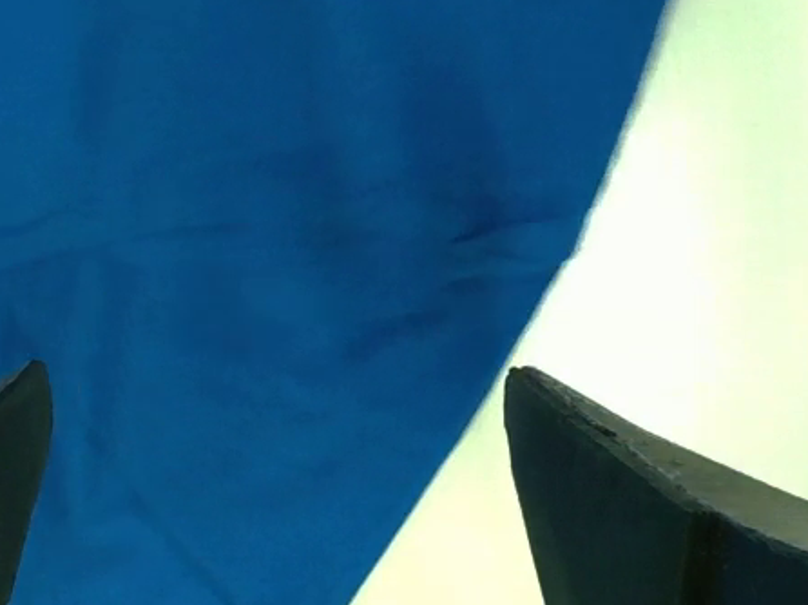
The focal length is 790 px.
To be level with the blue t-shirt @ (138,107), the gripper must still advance 86 mm.
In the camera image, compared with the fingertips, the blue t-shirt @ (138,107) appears higher.
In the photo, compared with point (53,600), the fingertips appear higher.
